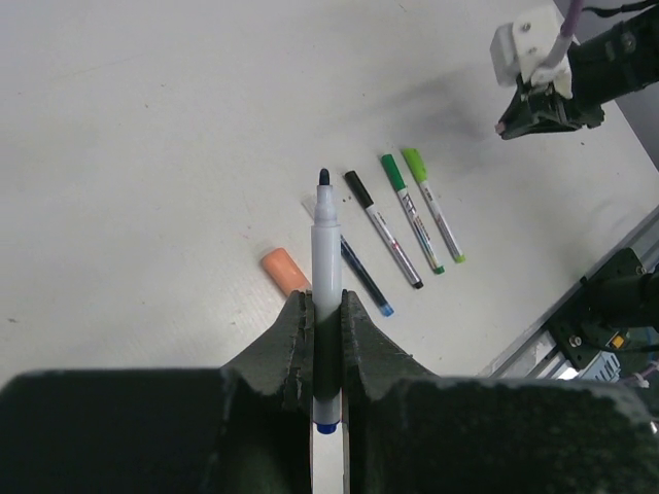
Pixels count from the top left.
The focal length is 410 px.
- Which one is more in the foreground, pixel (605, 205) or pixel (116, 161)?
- Pixel (116, 161).
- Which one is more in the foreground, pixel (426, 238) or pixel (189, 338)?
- Pixel (189, 338).
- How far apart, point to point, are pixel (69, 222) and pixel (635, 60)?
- 19 in.
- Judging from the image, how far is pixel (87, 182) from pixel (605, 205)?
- 25 in.
